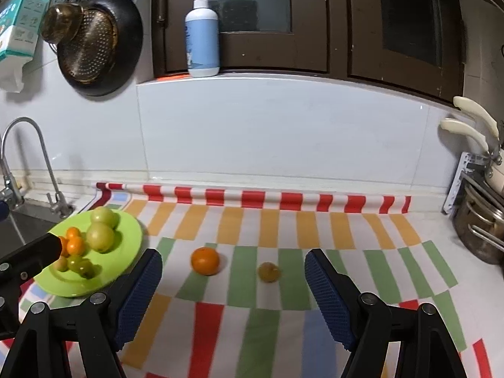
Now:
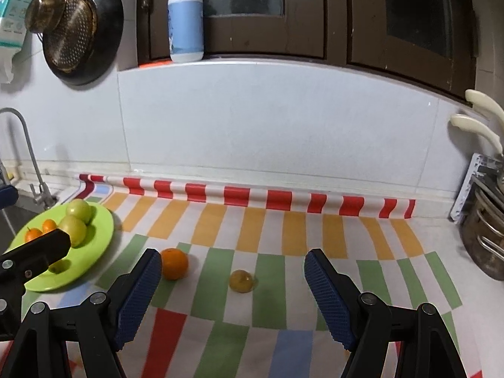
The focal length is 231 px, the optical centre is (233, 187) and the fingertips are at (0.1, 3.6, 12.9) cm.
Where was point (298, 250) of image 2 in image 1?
[312, 244]
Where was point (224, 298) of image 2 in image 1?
[255, 288]
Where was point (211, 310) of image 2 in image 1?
[245, 298]
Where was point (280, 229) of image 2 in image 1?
[294, 227]
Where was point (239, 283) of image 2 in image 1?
[268, 273]
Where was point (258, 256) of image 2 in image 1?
[279, 250]
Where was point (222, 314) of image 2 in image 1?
[255, 302]
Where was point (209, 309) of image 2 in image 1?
[243, 298]
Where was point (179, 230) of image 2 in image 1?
[204, 232]
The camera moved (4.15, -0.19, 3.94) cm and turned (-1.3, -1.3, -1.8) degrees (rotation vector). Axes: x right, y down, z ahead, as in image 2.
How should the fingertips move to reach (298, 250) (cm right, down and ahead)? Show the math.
Same point in image 1: (312, 244)
Lens distortion: too large to triangulate
Depth by eye ≈ 31.6 cm
Right of the camera ≈ 9.4 cm
Down from the camera ≈ 9.0 cm
From the fingertips = (right, down, depth) - fingertips = (9.4, 9.0, 31.6) - (0.1, 3.6, 12.9) = (9.3, 5.4, 18.7) cm
Between the fingers? no
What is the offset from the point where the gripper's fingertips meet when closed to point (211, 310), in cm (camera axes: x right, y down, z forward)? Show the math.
Same point in image 1: (245, 298)
Lens distortion: too large to triangulate
Depth by eye ≈ 23.4 cm
Right of the camera ≈ -2.5 cm
Down from the camera ≈ 13.8 cm
From the fingertips = (right, down, depth) - fingertips = (-2.5, 13.8, 23.4) - (0.1, 3.6, 12.9) = (-2.6, 10.2, 10.5) cm
Between the fingers? no
